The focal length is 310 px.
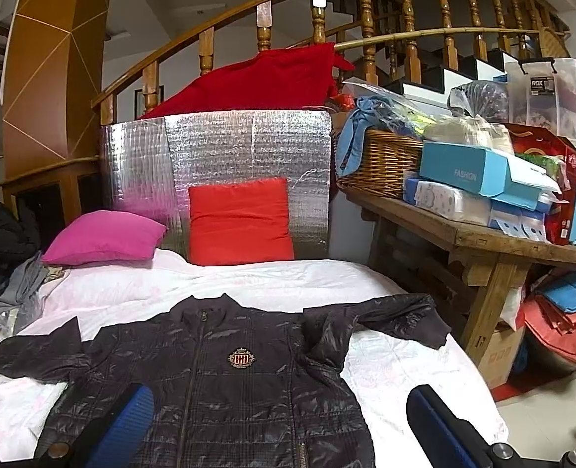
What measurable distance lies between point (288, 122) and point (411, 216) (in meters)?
0.669

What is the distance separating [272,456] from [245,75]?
4.181ft

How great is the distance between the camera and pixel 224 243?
1.093 metres

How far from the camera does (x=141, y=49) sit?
3.554 metres

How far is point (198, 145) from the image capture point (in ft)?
3.912

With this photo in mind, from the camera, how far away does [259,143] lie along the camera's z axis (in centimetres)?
121.3

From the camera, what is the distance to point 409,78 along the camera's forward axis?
1319 mm

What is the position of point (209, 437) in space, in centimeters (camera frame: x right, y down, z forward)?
(-10.6, 26.9, 33.3)

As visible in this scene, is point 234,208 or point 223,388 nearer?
point 223,388

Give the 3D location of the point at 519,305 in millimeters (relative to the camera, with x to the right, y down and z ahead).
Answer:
(743, 183, 750)

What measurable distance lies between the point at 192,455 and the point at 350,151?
0.863 m

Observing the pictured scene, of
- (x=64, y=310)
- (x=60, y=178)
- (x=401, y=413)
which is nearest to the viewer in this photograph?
(x=401, y=413)

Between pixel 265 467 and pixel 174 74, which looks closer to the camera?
pixel 265 467

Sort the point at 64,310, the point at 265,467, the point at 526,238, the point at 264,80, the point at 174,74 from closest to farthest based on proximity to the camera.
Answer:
the point at 265,467 < the point at 526,238 < the point at 64,310 < the point at 264,80 < the point at 174,74

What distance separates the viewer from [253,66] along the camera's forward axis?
114.3cm

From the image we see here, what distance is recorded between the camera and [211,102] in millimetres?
1152

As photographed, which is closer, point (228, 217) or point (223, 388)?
point (223, 388)

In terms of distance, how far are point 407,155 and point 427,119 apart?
0.153 metres

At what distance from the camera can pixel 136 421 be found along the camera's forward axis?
84mm

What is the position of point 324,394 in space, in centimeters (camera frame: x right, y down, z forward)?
(5.8, 23.6, 40.8)

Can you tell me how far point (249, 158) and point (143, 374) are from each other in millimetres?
961

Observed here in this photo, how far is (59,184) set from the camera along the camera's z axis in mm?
932

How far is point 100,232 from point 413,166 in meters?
0.972
